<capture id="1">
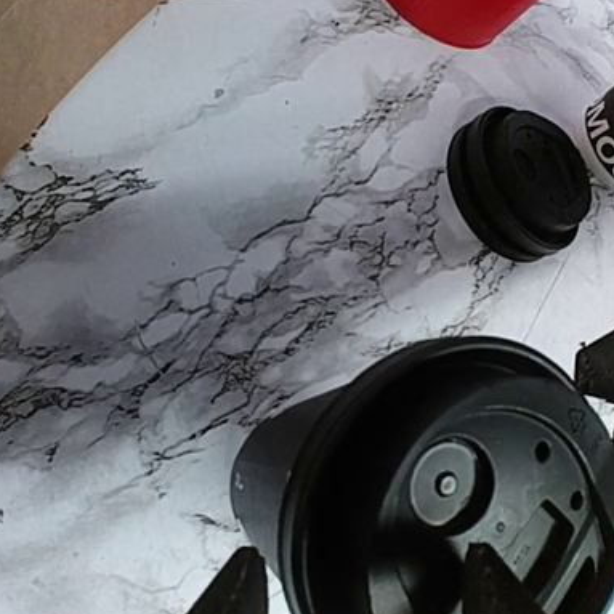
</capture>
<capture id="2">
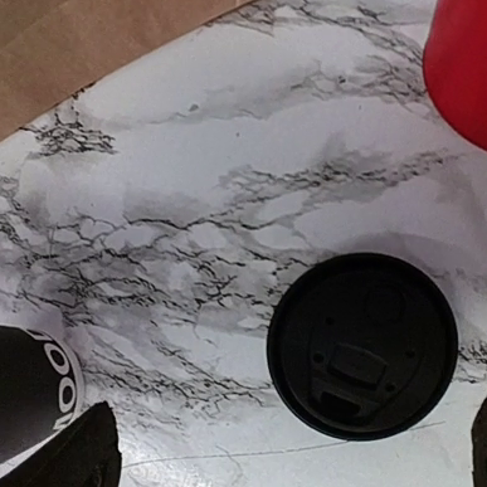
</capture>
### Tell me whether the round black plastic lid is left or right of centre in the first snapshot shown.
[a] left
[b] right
[b] right

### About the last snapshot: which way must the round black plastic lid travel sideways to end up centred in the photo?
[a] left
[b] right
[a] left

